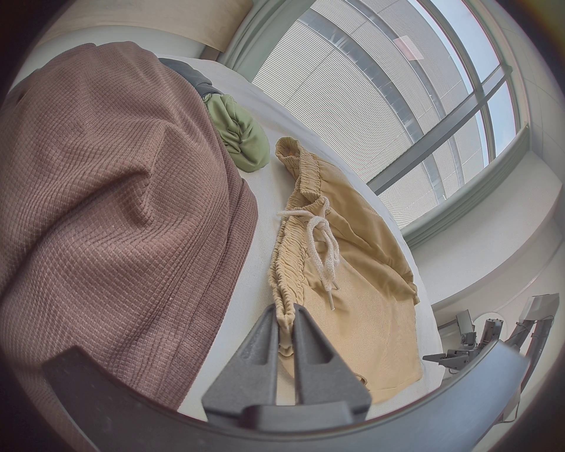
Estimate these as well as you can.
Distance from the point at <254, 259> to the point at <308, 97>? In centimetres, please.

~122.3 cm

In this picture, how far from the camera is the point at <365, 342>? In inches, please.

~5.5 in

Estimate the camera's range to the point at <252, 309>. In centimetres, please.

~10.0 cm

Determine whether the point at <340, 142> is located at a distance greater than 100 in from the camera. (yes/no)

No

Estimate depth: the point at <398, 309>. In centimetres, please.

~23.5 cm

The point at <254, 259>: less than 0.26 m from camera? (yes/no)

Yes

